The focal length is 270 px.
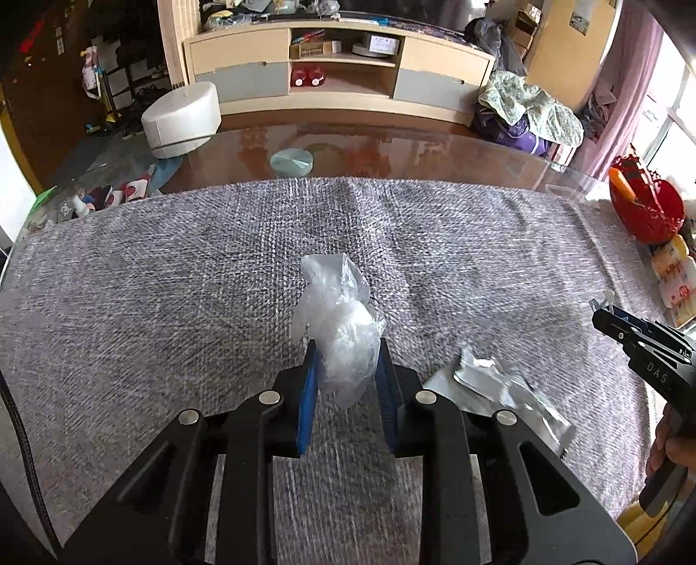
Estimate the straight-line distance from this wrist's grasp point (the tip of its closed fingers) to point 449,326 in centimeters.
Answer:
7.4

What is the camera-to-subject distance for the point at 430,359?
152mm

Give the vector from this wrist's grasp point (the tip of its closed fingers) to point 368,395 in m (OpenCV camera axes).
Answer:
(0.011, 0.028, 0.005)

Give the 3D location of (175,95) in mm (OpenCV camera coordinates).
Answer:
(-702, -746, 719)

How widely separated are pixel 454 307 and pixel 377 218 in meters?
0.089

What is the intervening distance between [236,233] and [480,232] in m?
0.199

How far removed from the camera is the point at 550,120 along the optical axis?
38.32 inches

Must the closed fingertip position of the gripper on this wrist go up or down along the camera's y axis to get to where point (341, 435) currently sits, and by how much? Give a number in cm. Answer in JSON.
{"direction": "down", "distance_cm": 4.7}

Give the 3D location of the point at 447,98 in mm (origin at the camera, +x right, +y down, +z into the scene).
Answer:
(505, -931, 1076)

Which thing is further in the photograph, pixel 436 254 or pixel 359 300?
pixel 436 254

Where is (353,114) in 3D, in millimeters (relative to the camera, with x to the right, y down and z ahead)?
(20, -791, 1112)

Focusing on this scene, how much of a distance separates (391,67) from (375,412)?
55.92 inches

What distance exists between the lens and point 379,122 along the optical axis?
109.6cm

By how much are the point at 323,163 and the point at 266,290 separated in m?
0.153

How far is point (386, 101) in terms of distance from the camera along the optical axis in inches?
43.31

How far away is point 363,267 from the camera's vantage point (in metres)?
0.178

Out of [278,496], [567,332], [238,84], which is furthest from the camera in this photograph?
[238,84]

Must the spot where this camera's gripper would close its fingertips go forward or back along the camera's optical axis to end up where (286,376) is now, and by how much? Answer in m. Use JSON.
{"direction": "back", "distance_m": 0.042}

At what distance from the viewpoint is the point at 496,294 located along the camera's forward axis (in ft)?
0.592

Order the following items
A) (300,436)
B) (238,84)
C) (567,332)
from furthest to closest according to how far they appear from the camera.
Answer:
(238,84), (567,332), (300,436)

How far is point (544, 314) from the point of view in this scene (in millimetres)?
176

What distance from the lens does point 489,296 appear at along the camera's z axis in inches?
7.04

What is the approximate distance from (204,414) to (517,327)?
214 mm

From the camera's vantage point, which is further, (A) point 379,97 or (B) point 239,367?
(A) point 379,97

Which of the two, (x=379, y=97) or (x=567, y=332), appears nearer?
(x=567, y=332)

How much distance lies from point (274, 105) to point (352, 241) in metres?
1.243

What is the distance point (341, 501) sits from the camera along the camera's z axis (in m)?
0.105
